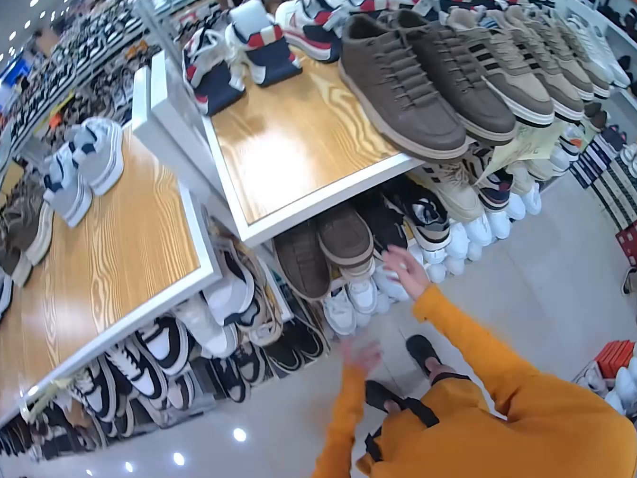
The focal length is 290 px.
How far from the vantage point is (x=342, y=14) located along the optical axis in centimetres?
38.4

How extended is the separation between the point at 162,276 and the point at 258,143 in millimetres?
243

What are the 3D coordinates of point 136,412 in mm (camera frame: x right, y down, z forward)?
(-776, 701, 878)

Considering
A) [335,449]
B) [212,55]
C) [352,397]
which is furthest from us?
[352,397]

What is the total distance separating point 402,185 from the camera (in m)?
0.721

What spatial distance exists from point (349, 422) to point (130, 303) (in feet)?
1.429

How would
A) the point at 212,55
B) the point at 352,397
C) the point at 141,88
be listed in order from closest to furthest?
the point at 141,88 < the point at 212,55 < the point at 352,397

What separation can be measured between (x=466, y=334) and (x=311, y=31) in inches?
23.70

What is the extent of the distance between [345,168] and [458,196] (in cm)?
42.1

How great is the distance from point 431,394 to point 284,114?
0.660m

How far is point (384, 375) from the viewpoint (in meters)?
1.291

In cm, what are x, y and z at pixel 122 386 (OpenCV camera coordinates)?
(-59.3, 42.2, 64.1)

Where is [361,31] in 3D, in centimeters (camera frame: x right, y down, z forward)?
(6.2, -32.1, 36.1)

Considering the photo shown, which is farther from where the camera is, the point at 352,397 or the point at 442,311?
the point at 352,397

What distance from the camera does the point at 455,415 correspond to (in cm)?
40.5

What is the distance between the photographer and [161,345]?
532 mm

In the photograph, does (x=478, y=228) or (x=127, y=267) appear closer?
(x=127, y=267)

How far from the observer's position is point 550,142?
1.712ft

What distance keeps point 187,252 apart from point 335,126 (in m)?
0.280

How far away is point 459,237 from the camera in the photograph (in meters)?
1.009

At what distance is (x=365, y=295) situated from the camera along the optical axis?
97.7 centimetres

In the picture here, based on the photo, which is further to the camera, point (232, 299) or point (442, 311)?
point (232, 299)

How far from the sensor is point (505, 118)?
32.4 centimetres
